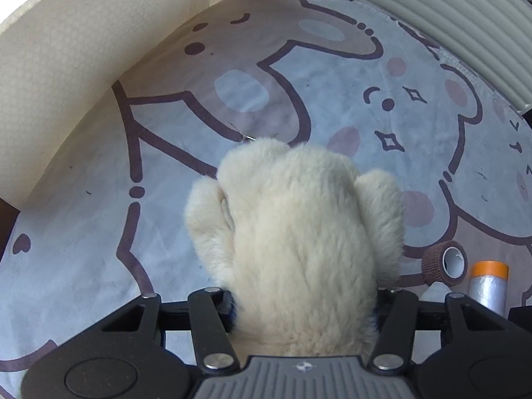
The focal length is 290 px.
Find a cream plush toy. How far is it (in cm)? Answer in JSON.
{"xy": [300, 234], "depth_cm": 10.3}
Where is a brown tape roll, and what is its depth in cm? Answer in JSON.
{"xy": [444, 260], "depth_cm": 24.5}
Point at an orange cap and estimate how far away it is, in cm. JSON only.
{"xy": [489, 267], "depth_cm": 24.1}
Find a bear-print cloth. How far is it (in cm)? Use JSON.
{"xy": [294, 62], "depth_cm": 30.6}
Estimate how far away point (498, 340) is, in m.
0.060
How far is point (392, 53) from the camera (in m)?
0.357
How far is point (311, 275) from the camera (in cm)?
9.8
